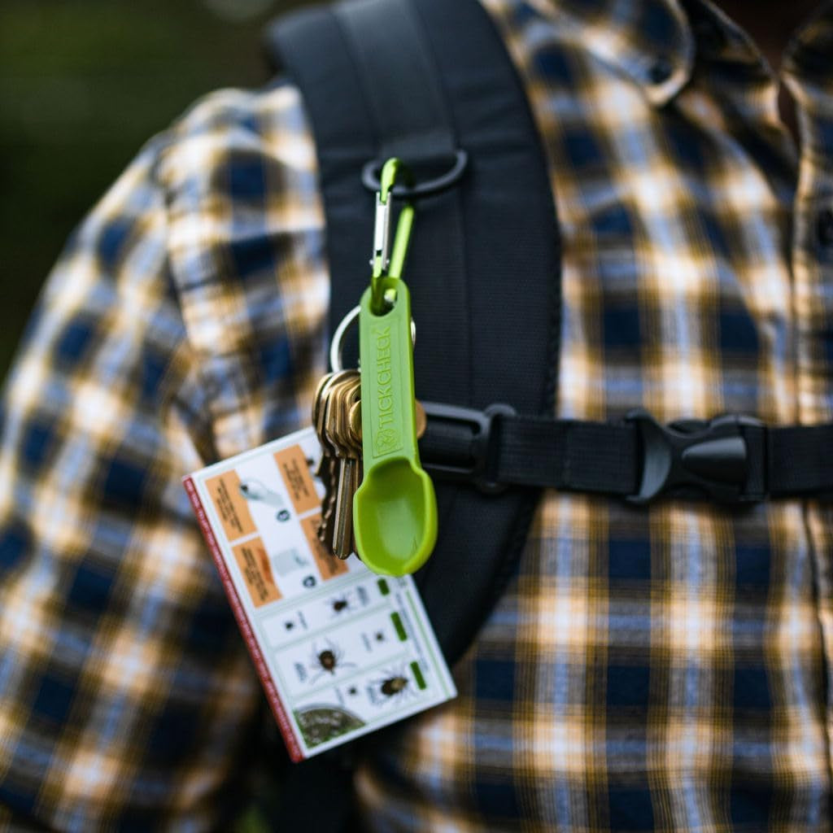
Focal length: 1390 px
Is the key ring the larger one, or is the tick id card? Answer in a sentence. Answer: Of the two objects, the key ring and the tick id card, the larger is the tick id card.
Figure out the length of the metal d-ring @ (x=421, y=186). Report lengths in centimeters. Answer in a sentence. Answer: The length of the metal d-ring @ (x=421, y=186) is about 3.1 cm.
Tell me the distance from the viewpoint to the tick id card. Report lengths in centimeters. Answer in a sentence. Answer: Seen from the camera, the tick id card lies at a depth of 42.3 cm.
